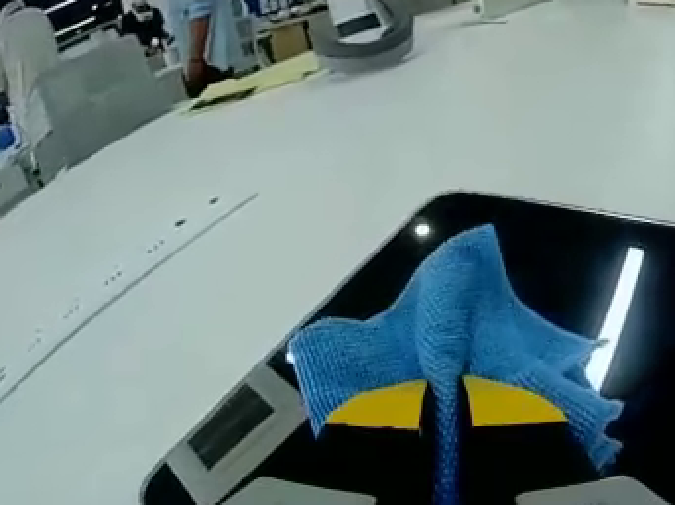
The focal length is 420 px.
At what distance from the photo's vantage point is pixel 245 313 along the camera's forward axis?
0.679 ft

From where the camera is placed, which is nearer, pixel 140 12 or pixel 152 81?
pixel 152 81

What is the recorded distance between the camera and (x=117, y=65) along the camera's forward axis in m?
1.26

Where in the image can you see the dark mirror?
(648, 329)

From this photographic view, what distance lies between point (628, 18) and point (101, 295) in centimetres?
98.8

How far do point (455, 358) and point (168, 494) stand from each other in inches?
4.56

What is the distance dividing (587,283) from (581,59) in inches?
16.26

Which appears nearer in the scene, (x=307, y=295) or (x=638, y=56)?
(x=307, y=295)

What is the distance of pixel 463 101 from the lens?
1.221 ft

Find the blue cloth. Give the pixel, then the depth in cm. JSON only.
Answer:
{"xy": [455, 329], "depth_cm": 12.8}

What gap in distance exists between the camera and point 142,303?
24.2 cm

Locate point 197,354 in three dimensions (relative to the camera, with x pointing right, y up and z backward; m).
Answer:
(-0.069, -0.050, -0.191)

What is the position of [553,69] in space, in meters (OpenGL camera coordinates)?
(0.245, 0.212, -0.399)

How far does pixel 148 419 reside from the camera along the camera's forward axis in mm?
164

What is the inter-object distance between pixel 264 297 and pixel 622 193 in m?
0.20

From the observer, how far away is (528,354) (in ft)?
0.40

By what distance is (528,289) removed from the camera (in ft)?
0.51

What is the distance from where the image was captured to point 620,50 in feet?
1.37

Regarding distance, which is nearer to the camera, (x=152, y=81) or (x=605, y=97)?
(x=605, y=97)
